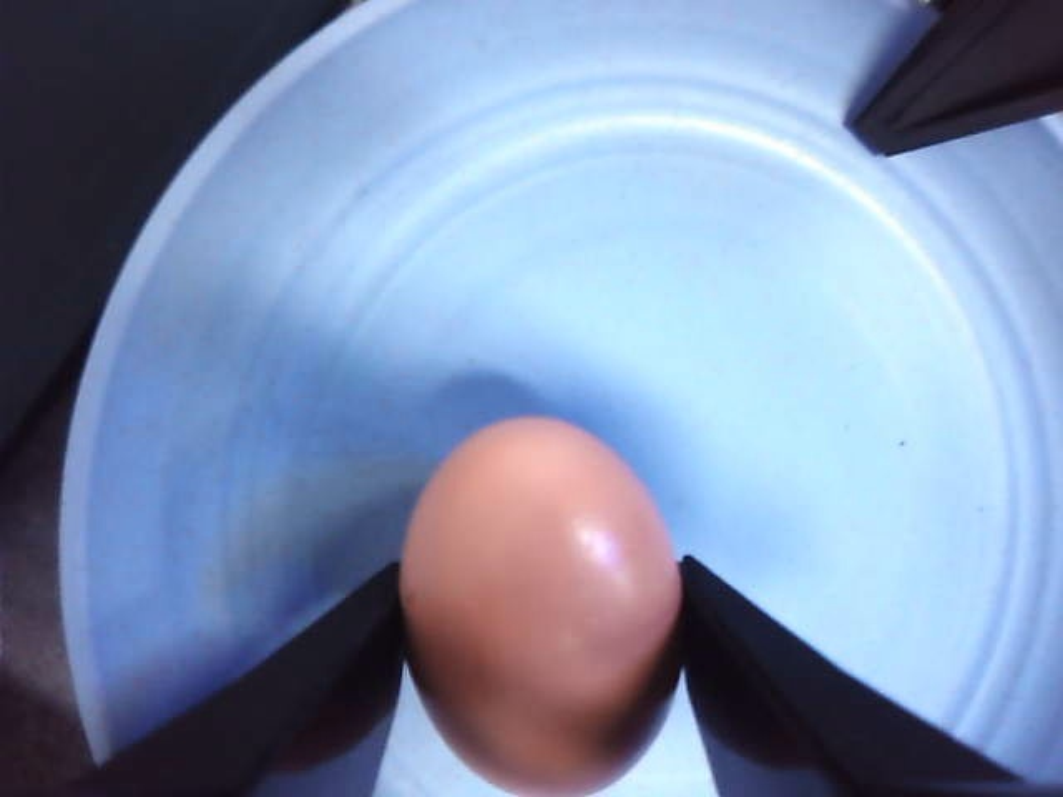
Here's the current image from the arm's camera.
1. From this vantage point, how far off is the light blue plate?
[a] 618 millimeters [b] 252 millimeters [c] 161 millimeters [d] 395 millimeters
c
